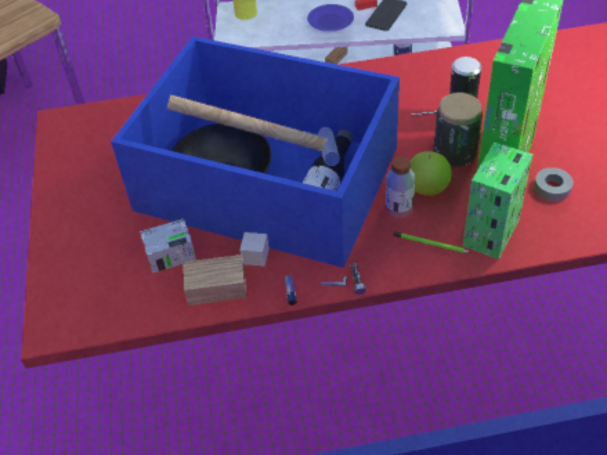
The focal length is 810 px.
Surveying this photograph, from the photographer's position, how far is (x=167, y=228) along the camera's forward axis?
1358 mm

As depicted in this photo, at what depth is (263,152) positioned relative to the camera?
1482 mm

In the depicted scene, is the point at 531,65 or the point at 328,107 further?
the point at 328,107

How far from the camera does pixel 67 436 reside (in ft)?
6.76

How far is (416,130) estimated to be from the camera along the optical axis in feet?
5.10

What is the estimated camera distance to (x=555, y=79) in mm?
1630

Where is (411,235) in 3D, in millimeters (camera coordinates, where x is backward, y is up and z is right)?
(-1374, -14, 182)

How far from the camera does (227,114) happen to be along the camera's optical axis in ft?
4.56

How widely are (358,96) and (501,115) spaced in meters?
0.29

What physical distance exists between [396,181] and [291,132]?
207mm

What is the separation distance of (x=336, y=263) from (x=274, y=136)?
25.1 centimetres

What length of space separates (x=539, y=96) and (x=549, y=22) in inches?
6.74

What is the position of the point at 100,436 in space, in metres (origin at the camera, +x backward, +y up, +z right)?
(-2.056, -0.521, -0.508)

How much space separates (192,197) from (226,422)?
34.93 inches

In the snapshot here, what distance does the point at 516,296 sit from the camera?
2.26 meters

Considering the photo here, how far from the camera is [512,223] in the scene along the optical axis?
4.373ft

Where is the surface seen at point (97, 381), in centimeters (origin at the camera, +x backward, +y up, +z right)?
(-216.0, -40.3, -54.2)

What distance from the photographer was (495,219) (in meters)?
1.28

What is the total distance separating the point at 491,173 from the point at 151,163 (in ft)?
1.79
